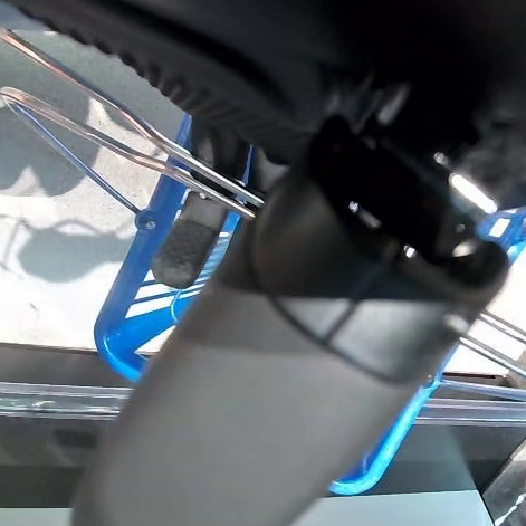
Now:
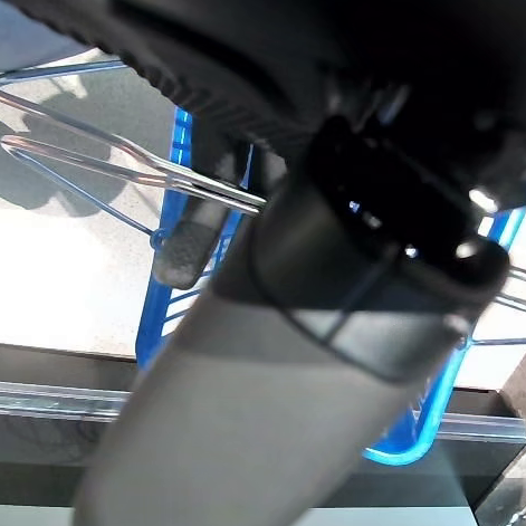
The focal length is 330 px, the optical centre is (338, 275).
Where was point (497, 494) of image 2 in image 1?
[504, 476]
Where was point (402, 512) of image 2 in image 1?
[412, 497]
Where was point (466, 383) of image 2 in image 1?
[470, 370]
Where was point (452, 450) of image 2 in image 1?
[459, 435]
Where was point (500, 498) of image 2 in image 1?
[507, 481]
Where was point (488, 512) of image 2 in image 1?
[495, 494]
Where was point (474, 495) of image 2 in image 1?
[481, 478]
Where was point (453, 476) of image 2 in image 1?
[461, 460]
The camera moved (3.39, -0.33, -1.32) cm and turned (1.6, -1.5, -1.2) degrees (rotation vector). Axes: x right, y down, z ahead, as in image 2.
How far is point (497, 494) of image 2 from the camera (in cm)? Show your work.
Same point in image 1: (504, 476)
Lens distortion: small
With the camera's turn undone = (504, 476) rotated by (-1.6, 1.5, 1.2) degrees = (514, 495)
Parallax in x = 514 - 497 = 17 px
Pixels from centre = 514 - 338 = 176 px
Depth = (focal length · move right - pixels from centre · move ahead) / parallax = (330 · 3.39 - 176 · (-1.32)) / 17 = (1118.7 - (-232.32)) / 17 = 1351.02 / 17 = 79.5 cm
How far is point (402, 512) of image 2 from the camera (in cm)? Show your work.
Same point in image 1: (412, 497)
Lens distortion: small
With the camera's turn undone = (412, 497) rotated by (-1.6, 1.5, 1.2) degrees = (418, 514)
Parallax in x = 418 - 402 = 16 px
Pixels from centre = 418 - 338 = 80 px
Depth = (focal length · move right - pixels from centre · move ahead) / parallax = (330 · 3.39 - 80 · (-1.32)) / 16 = (1118.7 - (-105.6)) / 16 = 1224.3 / 16 = 76.5 cm
